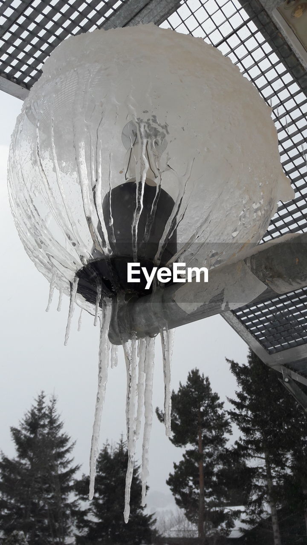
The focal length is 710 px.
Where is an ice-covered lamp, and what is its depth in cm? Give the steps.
Pixel: (138, 181)
Opposite edges: (126, 517), (157, 28)
Size in the image = √((157 − 126)² + (517 − 28)²) = 490 px
True size ≈ 54.1 cm
Depth = focal length × true size / size in the image = 710 × 54.1 / 490 = 78.4 cm
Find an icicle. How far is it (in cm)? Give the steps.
Pixel: (100, 389)
Opposite edges: (90, 499), (108, 299)
Size in the image = √((108 − 90)² + (499 − 299)²) = 201 px
True size ≈ 25.5 cm
Depth = focal length × true size / size in the image = 710 × 25.5 / 201 = 90.1 cm
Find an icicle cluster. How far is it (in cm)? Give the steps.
Pixel: (135, 385)
Opposite edges: (100, 285), (144, 503)
Size in the image = √((144 − 100)² + (503 − 285)²) = 222 px
True size ≈ 28.2 cm
Depth = focal length × true size / size in the image = 710 × 28.2 / 222 = 90.2 cm
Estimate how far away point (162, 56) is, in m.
0.779
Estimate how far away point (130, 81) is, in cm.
76.3
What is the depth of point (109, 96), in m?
0.757
